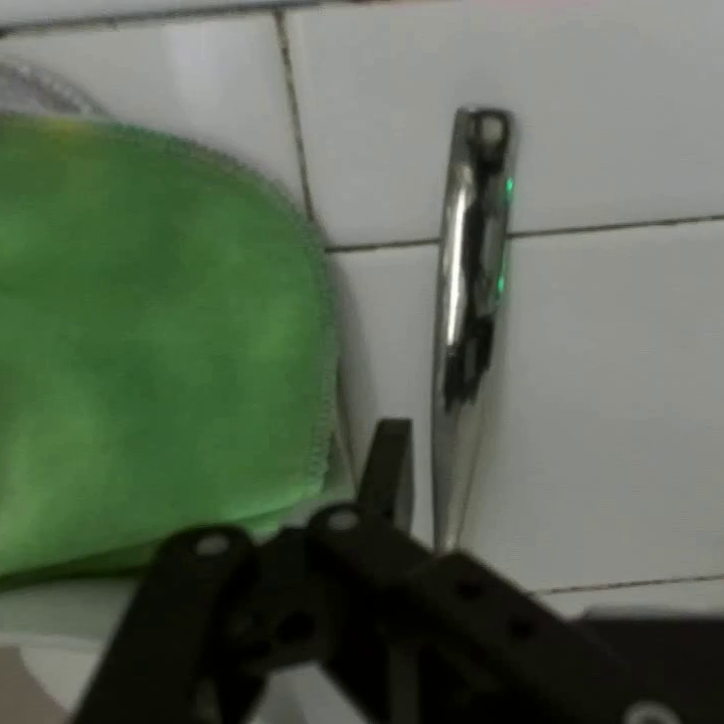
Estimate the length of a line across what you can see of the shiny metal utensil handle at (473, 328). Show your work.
True size ~ 1.6 cm
Edges: (435, 325), (496, 330)
Size in the image = sqrt((496 - 435)**2 + (330 - 325)**2) = 61 px
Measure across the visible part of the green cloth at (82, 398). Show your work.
True size ~ 10.9 cm
Edges: (82, 112), (82, 575)
Size in the image = 575 - 112 = 463 px
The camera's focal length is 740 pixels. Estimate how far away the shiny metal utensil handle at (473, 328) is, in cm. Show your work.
Distance = focal length * true size / size in the image = 740 * 1.6 / 61 = 19.4 cm
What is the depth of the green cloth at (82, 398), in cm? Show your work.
Distance = focal length * true size / size in the image = 740 * 10.9 / 463 = 17.4 cm
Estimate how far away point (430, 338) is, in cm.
19.6
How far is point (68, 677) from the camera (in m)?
0.23
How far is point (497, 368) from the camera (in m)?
0.20
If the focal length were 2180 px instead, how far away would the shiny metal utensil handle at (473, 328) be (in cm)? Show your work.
Distance = focal length * true size / size in the image = 2180 * 1.6 / 61 = 57.2 cm
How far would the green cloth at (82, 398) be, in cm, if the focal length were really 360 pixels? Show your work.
Distance = focal length * true size / size in the image = 360 * 10.9 / 463 = 8.5 cm
